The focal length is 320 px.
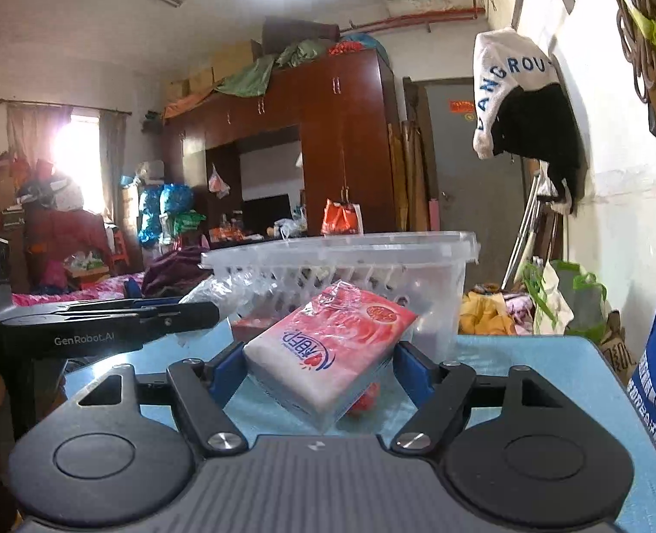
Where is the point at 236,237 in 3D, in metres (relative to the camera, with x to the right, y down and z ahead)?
(-0.920, -0.291, 3.154)

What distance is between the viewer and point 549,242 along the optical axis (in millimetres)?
1370

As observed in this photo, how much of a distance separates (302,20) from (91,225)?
3.048m

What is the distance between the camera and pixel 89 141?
277.9 centimetres

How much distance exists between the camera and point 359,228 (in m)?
2.514

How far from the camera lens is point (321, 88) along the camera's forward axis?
8.143 feet

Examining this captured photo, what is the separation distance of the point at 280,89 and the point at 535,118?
232.6 centimetres

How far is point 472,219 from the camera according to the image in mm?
2488

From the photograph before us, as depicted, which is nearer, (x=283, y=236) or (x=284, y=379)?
(x=284, y=379)

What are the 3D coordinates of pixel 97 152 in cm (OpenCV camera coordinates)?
(-269.9, -135.9, 290.3)

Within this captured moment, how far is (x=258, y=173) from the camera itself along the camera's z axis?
339.7cm

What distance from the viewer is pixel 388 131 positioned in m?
2.367

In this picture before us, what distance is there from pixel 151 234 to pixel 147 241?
87 mm

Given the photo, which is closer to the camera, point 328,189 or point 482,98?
point 482,98

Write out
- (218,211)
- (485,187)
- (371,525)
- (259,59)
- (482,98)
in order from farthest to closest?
(218,211) > (259,59) > (485,187) > (482,98) > (371,525)

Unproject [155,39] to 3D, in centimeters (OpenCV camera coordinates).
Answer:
(-192.0, -257.7, 255.4)

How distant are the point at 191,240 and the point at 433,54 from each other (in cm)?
305.5

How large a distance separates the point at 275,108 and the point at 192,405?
10.038 feet

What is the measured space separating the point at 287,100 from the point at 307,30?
816mm

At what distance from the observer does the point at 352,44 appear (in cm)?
231.2

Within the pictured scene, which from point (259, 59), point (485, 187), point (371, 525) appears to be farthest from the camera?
point (259, 59)

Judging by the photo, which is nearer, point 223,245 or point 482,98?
point 482,98

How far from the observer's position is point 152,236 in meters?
3.066
